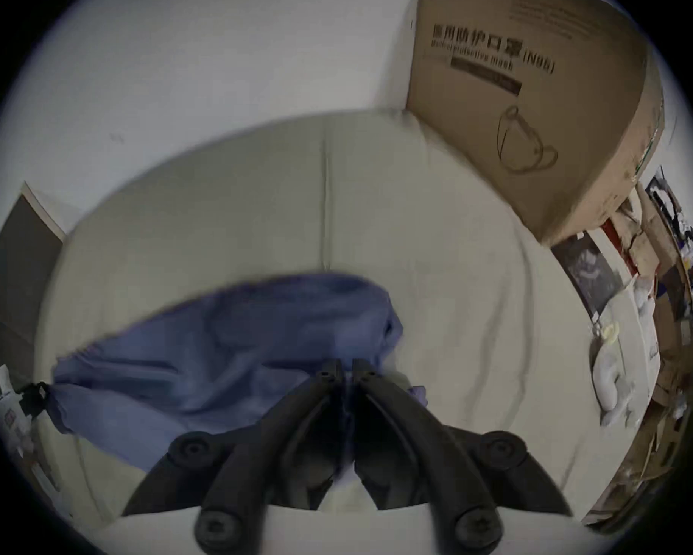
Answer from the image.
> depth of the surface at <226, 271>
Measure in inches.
9.5 inches.
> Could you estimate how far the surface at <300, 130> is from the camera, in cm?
43.9 centimetres.
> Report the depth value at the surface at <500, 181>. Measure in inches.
13.5 inches.
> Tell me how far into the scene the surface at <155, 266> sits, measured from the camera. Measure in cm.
24.5 centimetres.
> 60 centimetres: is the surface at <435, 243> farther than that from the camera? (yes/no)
No.
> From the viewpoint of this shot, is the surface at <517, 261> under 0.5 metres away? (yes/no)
Yes.
